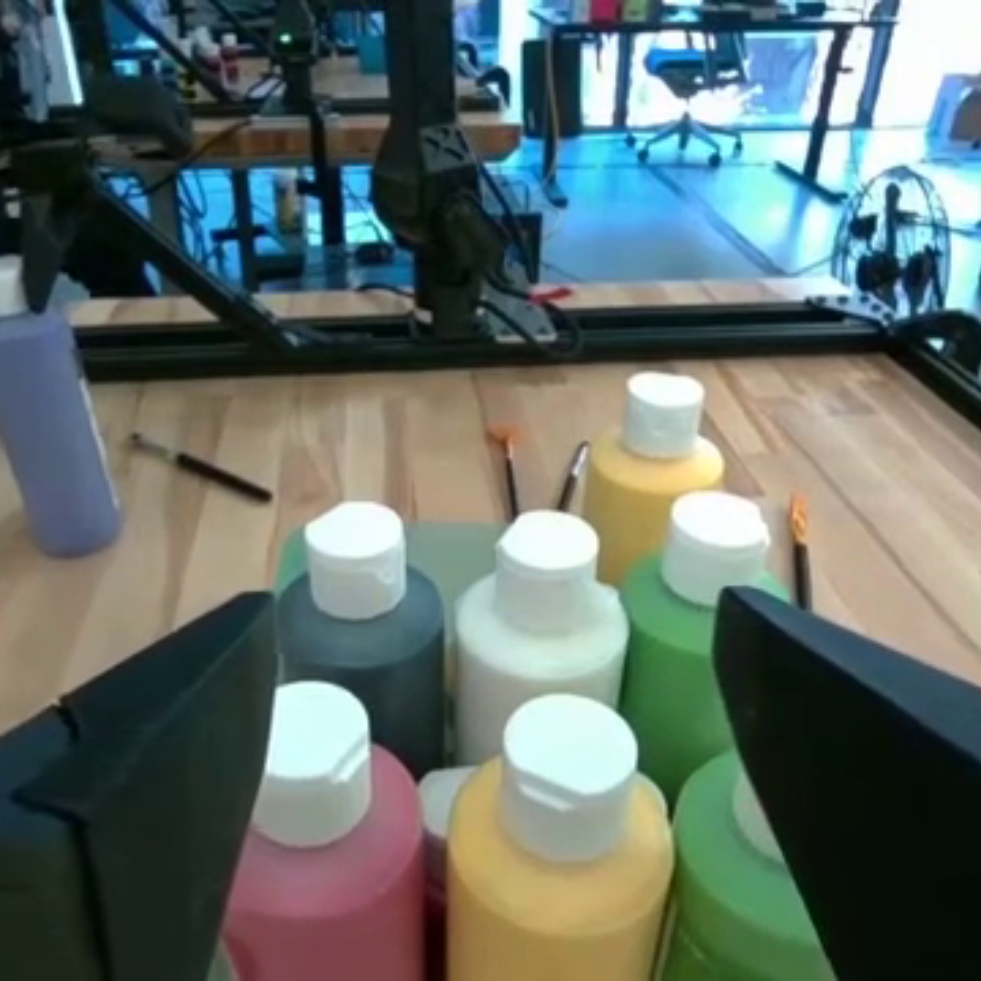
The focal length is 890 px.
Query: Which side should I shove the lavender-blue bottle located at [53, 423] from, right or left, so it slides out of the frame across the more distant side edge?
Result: left
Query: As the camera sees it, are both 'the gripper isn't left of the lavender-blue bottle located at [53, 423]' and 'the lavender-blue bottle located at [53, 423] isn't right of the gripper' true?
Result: yes
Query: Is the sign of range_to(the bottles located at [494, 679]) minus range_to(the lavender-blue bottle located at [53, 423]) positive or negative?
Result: negative
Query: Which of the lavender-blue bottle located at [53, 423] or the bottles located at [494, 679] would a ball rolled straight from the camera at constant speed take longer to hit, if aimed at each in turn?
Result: the lavender-blue bottle
